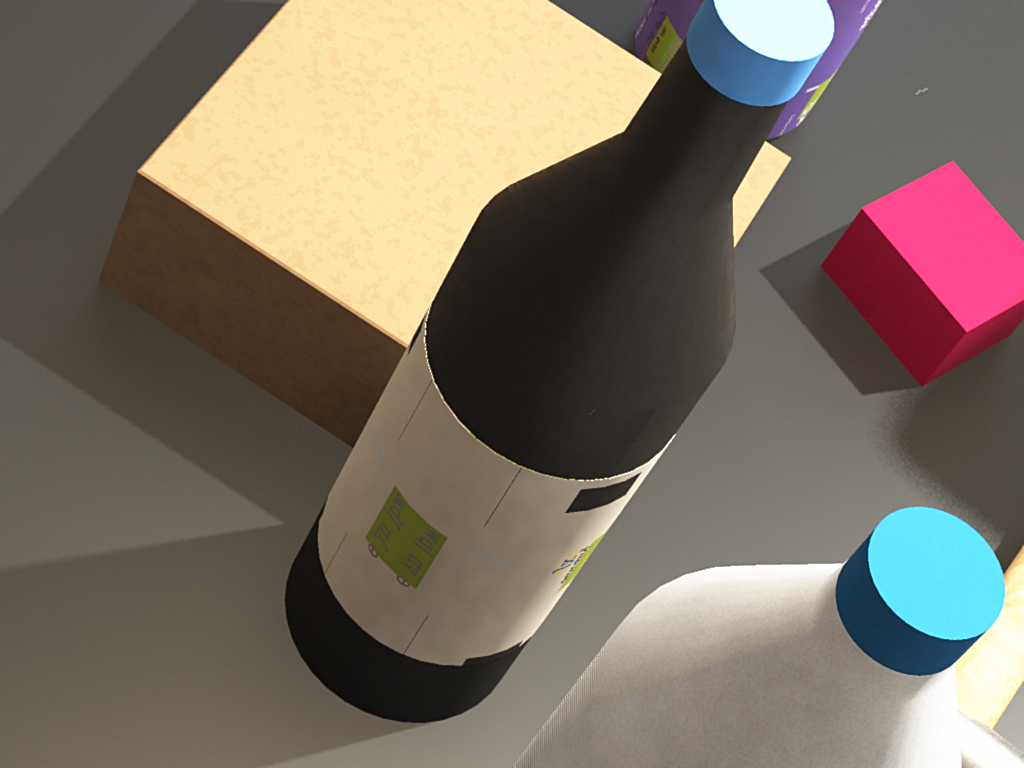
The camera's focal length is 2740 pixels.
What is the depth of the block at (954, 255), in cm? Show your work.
True span ≈ 6.2 cm
Opposite edges: (871, 325), (1001, 217)
Span in the image = sqrt((1001 - 871)^2 + (325 - 217)^2) = 169 px
Distance = focal length * true span / span in the image = 2740 * 6.2 / 169 = 100.5 cm
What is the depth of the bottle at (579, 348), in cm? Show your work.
True span ≈ 7.4 cm
Opposite edges: (446, 276), (692, 409)
Span in the image = sqrt((692 - 446)^2 + (409 - 276)^2) = 280 px
Distance = focal length * true span / span in the image = 2740 * 7.4 / 280 = 72.4 cm
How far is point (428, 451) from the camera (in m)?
0.75
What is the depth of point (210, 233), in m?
0.85
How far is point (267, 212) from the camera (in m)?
0.86
